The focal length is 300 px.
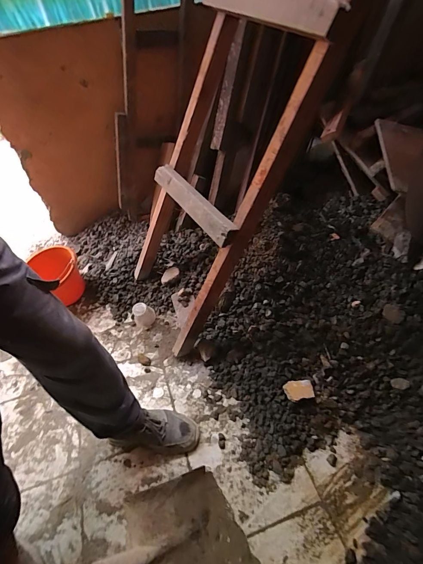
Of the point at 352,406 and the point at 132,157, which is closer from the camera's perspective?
the point at 352,406

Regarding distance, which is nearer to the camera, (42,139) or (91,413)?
(91,413)

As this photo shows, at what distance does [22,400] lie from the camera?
1012 mm

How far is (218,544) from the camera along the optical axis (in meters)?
0.697

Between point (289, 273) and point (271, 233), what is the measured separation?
0.149 metres

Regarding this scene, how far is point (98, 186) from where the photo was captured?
1385mm

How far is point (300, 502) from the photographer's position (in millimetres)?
759

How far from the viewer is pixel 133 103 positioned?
1171 millimetres

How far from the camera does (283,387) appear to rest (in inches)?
34.62

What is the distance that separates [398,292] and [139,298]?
2.976 ft

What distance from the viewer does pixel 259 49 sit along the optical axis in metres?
0.888

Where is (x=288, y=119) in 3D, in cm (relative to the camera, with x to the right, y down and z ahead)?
(16.2, -34.4, 64.3)

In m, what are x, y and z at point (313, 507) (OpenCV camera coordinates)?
(0.252, 0.557, 0.749)

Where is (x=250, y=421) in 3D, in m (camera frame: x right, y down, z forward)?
(0.116, 0.414, 0.899)

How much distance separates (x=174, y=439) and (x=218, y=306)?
1.455 ft

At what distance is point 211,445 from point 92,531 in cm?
35.6

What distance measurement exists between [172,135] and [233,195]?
0.343 metres

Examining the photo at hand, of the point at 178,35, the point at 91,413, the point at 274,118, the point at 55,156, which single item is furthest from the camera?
the point at 55,156

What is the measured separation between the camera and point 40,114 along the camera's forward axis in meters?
1.212

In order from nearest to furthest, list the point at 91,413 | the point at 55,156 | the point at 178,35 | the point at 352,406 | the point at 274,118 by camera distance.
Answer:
the point at 91,413 → the point at 352,406 → the point at 274,118 → the point at 178,35 → the point at 55,156

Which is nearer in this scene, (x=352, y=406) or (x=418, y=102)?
(x=352, y=406)

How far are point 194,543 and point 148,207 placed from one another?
122.4cm

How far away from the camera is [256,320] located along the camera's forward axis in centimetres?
102.0
